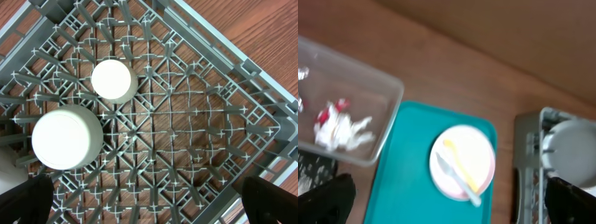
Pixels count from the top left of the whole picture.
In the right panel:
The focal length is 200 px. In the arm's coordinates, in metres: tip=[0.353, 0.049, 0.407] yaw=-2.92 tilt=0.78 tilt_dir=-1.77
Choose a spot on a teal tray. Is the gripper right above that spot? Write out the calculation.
Teal tray: at (406, 162)
Spot straight below the gripper: (383, 166)
Gap right in the picture ≈ 0.056 m
Gap up in the picture ≈ 0.009 m
Picture right, in the arm's axes = (cos(yaw), sin(yaw)) = (cos(-2.92), sin(-2.92)) = (-0.976, -0.220)
Picture up, in the arm's axes = (-sin(yaw), cos(yaw)) = (0.220, -0.976)
Move = gap right × picture right + gap up × picture up = 0.056 × (-0.976, -0.220) + 0.009 × (0.220, -0.976) = (-0.053, -0.021) m
New position = tip + move = (0.353, 0.049) + (-0.053, -0.021) = (0.300, 0.028) m
Length of the move = √((-0.053)² + (-0.021)²) = 0.057 m
Lined up (within 0.02 m)? 0.057 ≥ 0.02, so no
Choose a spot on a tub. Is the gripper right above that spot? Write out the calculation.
Tub: at (385, 84)
Spot straight below the gripper: (383, 166)
Gap right in the picture ≈ -0.013 m
Gap up in the picture ≈ 0.179 m
Picture right, in the arm's axes = (cos(yaw), sin(yaw)) = (cos(-2.92), sin(-2.92)) = (-0.976, -0.220)
Picture up, in the arm's axes = (-sin(yaw), cos(yaw)) = (0.220, -0.976)
Move = gap right × picture right + gap up × picture up = -0.013 × (-0.976, -0.220) + 0.179 × (0.220, -0.976) = (0.052, -0.172) m
New position = tip + move = (0.353, 0.049) + (0.052, -0.172) = (0.405, -0.123) m
Length of the move = √(0.052² + (-0.172)²) = 0.180 m
Lined up (within 0.02 m)? 0.180 ≥ 0.02, so no
